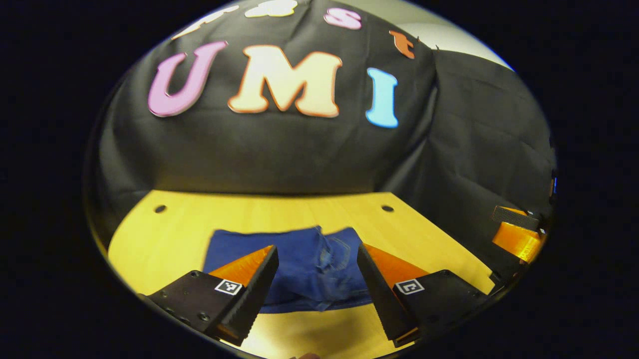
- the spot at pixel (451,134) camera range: 0.574 m.
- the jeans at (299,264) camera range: 0.251 m.
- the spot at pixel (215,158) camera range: 0.401 m.
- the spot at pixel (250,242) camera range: 0.299 m.
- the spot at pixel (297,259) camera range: 0.265 m.
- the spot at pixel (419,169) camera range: 0.657 m.
